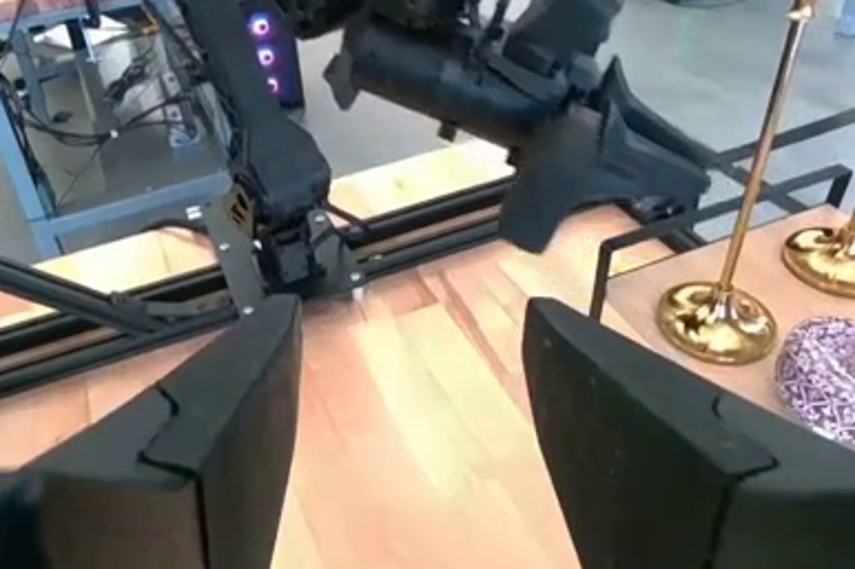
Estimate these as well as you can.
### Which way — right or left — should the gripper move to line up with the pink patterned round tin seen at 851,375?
Right

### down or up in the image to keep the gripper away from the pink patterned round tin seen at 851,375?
Up

